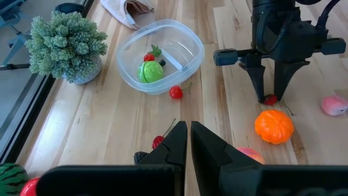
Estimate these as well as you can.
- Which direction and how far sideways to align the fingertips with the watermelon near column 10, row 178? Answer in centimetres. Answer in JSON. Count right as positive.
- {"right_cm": -29}
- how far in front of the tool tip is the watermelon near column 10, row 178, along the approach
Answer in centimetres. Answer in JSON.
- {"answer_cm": 14}
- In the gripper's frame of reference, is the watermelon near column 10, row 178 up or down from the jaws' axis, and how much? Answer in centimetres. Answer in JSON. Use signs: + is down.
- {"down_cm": 17}
